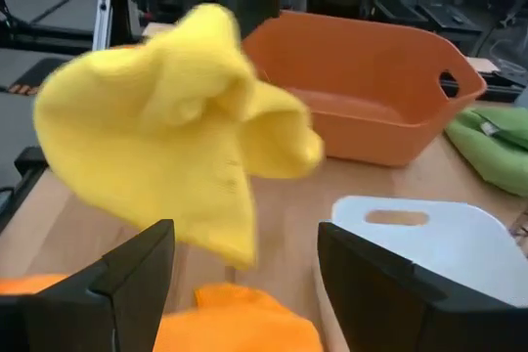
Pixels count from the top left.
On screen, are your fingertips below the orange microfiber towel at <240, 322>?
No.

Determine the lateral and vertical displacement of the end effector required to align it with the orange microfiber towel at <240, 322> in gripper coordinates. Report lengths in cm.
Move 0.4 cm to the right and 12.3 cm down.

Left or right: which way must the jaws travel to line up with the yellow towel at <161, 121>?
Left, no doubt.

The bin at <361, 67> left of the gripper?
no

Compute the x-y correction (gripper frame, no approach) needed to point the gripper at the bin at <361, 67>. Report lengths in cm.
In gripper coordinates, pointing the fingers straight at the bin at <361, 67> calls for a shift of 19.8 cm to the right and 4.3 cm up.

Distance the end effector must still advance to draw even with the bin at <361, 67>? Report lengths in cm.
About 39.8 cm.

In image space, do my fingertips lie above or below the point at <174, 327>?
The fingertips appear above the point at <174, 327> in the photo.

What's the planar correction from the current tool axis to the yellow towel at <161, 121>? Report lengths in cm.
To line the gripper up with the yellow towel at <161, 121> in its own frame, it should move 4.0 cm to the left and 2.5 cm up.

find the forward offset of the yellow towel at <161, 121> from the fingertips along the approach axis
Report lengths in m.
Still 0.066 m.

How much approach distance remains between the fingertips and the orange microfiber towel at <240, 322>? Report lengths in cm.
It's 8.2 cm.

